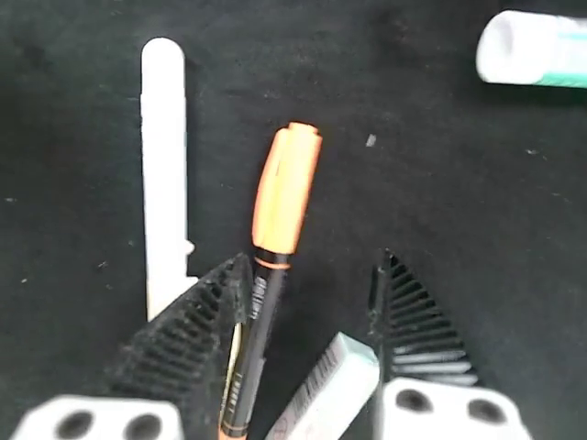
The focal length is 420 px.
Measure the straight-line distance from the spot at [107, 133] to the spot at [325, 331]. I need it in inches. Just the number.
4.1
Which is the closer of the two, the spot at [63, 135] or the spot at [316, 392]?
spot at [63, 135]
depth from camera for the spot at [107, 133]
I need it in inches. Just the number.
5.2
